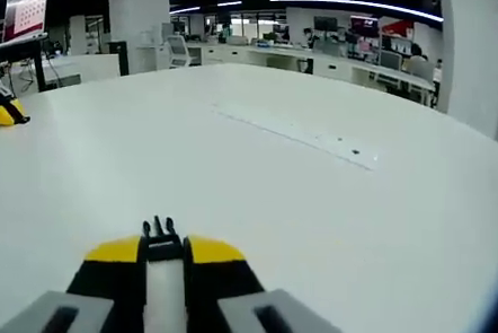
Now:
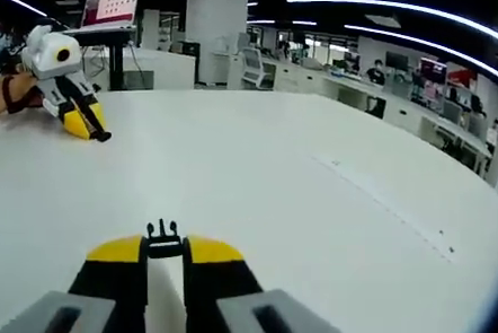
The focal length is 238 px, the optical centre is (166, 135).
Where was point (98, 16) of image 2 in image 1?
[15, 30]
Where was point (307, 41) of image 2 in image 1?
[233, 20]
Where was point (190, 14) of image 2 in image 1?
[114, 14]
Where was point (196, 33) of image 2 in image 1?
[121, 31]
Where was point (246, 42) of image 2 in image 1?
[170, 31]
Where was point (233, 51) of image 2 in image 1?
[159, 42]
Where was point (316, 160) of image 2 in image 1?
[196, 107]
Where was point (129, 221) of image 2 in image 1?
[22, 167]
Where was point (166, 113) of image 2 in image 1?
[72, 100]
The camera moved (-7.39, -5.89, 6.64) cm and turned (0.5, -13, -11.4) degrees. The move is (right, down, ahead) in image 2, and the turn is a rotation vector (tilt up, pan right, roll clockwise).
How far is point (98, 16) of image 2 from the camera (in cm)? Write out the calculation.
In image 1: (15, 30)
Lens distortion: too large to triangulate
Estimated depth ≈ 81.7 cm
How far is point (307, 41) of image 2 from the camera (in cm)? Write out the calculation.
In image 1: (233, 20)
Lens distortion: too large to triangulate
Estimated depth ≈ 465.0 cm
